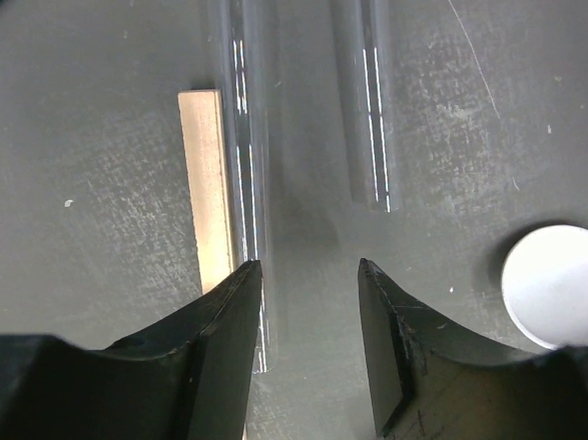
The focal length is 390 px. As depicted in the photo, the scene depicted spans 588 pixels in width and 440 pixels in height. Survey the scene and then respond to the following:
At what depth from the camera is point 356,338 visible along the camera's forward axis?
0.606ft

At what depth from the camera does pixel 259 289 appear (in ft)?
0.50

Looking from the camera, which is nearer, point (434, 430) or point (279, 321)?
point (434, 430)

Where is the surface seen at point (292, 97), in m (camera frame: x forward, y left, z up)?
(0.147, 0.000, 0.046)

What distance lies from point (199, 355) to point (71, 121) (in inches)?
4.72

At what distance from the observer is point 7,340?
3.6 centimetres

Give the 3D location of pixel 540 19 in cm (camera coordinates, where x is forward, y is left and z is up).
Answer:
(13.8, -8.9, 7.3)

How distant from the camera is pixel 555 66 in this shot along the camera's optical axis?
0.14 metres

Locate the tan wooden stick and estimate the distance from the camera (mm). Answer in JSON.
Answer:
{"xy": [205, 190], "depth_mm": 154}

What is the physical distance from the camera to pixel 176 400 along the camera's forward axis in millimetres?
61

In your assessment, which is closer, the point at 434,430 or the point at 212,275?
the point at 434,430

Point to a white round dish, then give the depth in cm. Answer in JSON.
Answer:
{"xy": [561, 285], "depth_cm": 16.6}

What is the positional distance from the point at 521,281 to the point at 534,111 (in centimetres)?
7.0

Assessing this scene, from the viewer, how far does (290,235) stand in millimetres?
166

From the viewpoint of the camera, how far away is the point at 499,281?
0.17 metres

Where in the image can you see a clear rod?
(245, 130)

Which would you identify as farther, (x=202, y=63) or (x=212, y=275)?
(x=212, y=275)

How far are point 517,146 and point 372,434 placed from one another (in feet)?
0.53

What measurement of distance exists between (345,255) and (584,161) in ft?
0.35

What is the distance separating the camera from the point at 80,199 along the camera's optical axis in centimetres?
16.1
